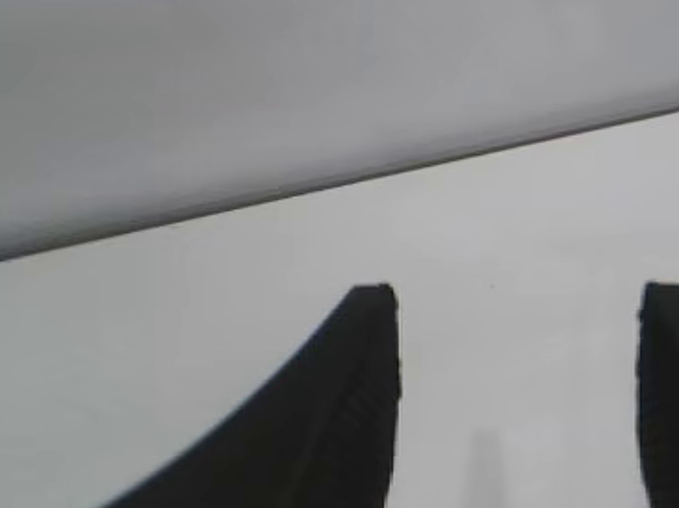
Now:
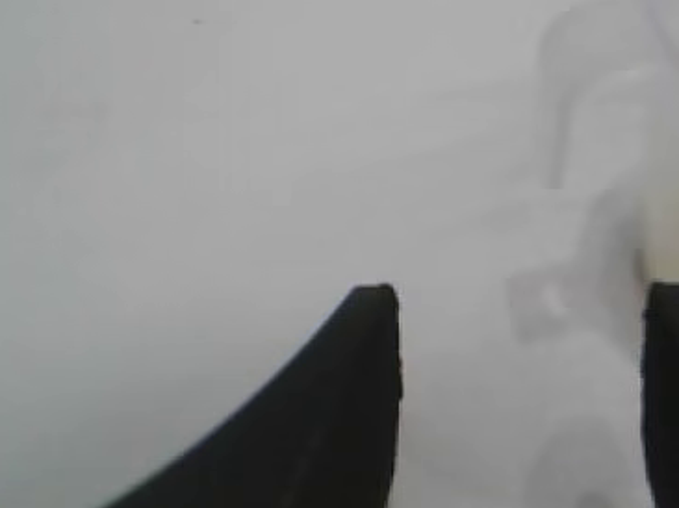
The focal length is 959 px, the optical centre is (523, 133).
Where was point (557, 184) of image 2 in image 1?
out of view
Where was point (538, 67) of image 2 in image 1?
out of view
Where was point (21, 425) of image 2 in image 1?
out of view
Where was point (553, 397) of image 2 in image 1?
out of view
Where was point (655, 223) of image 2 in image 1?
out of view
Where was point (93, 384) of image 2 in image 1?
out of view
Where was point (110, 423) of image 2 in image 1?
out of view
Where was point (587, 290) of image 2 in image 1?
out of view
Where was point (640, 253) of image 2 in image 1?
out of view
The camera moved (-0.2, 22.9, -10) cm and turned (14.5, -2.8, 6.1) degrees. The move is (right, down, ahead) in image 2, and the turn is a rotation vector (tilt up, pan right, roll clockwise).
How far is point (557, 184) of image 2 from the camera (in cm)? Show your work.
Same point in image 1: out of view, so can't triangulate
Depth by eye ~ 23.3 cm
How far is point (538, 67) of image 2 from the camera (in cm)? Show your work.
Same point in image 1: out of view, so can't triangulate
Depth by eye ~ 26.5 cm
